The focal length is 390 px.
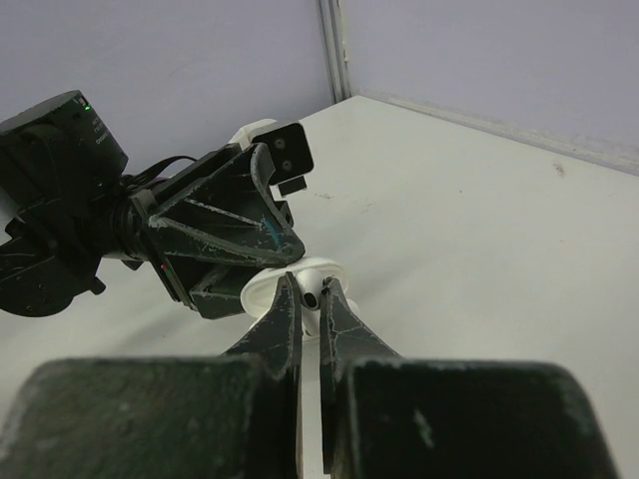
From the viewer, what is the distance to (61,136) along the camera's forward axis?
22.5cm

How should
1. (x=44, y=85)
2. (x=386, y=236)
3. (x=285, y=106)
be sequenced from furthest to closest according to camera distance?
(x=285, y=106) > (x=44, y=85) > (x=386, y=236)

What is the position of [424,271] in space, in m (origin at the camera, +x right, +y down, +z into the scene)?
(0.105, 0.031, 0.387)

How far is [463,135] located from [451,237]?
0.802ft

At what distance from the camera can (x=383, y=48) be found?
2.221 feet

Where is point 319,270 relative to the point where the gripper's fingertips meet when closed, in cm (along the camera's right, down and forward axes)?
(0.2, -0.4, 1.2)

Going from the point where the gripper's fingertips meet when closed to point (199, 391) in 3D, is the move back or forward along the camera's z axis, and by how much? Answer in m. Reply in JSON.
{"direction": "back", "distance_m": 0.117}

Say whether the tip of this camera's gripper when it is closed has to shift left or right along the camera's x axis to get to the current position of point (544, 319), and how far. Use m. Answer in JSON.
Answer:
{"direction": "right", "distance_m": 0.188}

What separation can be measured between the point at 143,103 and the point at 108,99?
52mm

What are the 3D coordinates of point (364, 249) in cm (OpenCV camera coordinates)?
(5.0, 1.0, 43.0)

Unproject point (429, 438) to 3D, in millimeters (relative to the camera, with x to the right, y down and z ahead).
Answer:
(9, 16, 31)

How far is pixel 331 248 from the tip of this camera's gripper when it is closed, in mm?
291

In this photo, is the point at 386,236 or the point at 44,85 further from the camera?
the point at 44,85

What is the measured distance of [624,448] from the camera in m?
0.241

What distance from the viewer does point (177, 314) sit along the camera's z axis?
1.326ft

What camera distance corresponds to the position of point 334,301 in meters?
0.115

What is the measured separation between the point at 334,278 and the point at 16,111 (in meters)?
0.644

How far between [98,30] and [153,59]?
8.2 centimetres

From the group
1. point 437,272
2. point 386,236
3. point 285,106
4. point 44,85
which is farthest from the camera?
point 285,106

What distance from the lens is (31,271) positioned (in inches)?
10.02

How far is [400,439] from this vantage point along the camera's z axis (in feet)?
0.100

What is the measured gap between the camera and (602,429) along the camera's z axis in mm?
251

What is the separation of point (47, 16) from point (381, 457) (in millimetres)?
706

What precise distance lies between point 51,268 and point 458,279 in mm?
332

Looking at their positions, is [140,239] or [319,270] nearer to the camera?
[319,270]

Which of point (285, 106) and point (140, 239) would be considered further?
point (285, 106)

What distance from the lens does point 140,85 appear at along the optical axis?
2.061 feet
